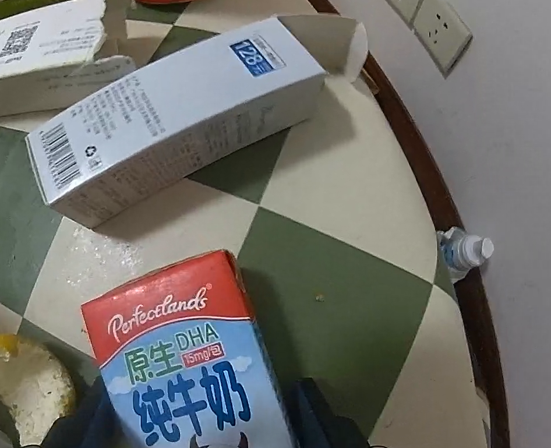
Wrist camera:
The spot at pixel (409, 373) and the spot at pixel (272, 357): distance? Give it in mm. Roughly is fine. Number only.
Answer:
55
The spot at pixel (357, 307) and the spot at pixel (272, 394): distance? Give it in mm. Roughly is fine. Number only.
Answer:
52
The spot at pixel (131, 212) and the spot at pixel (16, 168): distance? Give it in mm. Roughly is fine. Number only.
Answer:
69
For my depth test, please say which of the spot at pixel (175, 214) and the spot at pixel (272, 394) is the farther object.
Answer:
spot at pixel (175, 214)
Tell me how far into the scene the spot at pixel (357, 307) sits, measured from the camera. Give it in mm. Roughly is fine. Number only.
Answer:
130
Can you tell how far the spot at pixel (272, 357) is from the camera? Give it in mm. Roughly is fine. Number only.
Answer:
124
